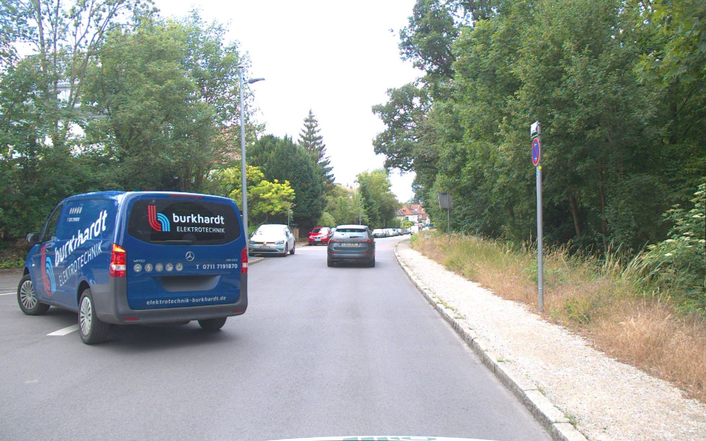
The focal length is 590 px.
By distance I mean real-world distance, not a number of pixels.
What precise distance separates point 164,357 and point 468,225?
93.4ft

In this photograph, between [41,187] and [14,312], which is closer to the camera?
[14,312]

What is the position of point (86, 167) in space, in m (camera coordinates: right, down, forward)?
(-8.89, -1.55, 19.39)

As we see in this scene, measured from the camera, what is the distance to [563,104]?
47.4 ft

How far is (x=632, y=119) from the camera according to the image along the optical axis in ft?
41.2

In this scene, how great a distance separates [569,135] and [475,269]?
4103 mm

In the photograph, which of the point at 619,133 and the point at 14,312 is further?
the point at 619,133

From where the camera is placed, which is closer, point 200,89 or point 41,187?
point 41,187

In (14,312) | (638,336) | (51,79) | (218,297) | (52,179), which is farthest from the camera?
(52,179)

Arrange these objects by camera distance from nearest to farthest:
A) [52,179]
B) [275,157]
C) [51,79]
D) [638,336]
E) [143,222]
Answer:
1. [638,336]
2. [143,222]
3. [51,79]
4. [52,179]
5. [275,157]

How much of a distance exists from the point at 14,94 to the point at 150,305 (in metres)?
14.8

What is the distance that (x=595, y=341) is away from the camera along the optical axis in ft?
23.4

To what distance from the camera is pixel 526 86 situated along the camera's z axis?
14.0 meters

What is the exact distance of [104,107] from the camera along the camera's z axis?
22.4m

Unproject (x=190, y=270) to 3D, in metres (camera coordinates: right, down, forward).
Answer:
(-2.02, 0.61, 7.13)

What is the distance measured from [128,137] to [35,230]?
481cm

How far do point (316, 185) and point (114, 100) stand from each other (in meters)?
31.5

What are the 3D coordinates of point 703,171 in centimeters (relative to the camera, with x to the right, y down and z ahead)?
(863, -109, 1486)

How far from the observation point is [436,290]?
1286cm

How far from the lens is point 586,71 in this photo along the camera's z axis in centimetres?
1270

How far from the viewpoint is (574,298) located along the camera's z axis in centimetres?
903

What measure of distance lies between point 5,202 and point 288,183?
95.9ft

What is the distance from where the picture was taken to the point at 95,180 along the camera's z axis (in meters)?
19.1
